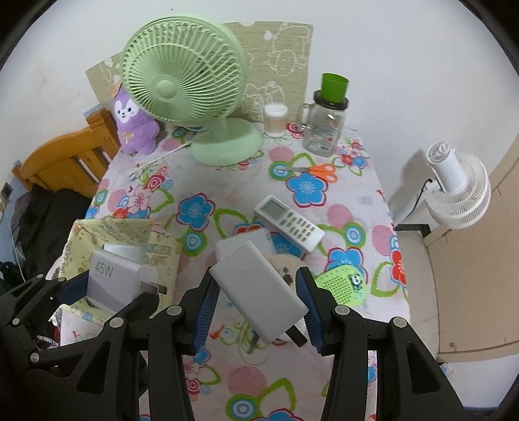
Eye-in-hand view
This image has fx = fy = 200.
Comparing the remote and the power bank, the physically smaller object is the power bank.
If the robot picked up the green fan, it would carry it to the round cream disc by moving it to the right in the frame.
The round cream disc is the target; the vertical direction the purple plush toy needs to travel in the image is down.
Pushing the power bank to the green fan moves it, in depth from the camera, farther
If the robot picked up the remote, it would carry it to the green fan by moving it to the left in the frame.
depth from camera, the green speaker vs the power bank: farther
